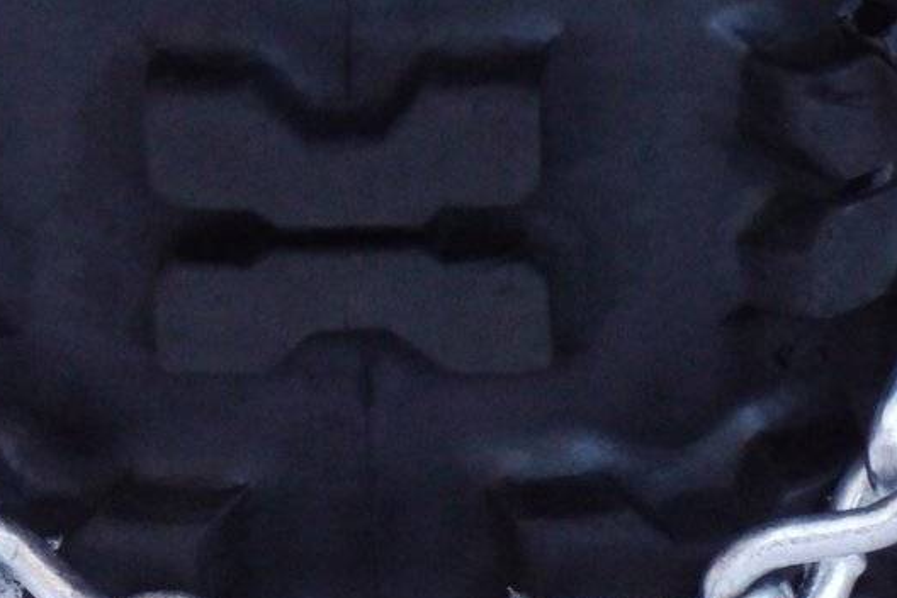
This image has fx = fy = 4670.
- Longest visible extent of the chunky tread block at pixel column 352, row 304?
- Approximately 42 mm.
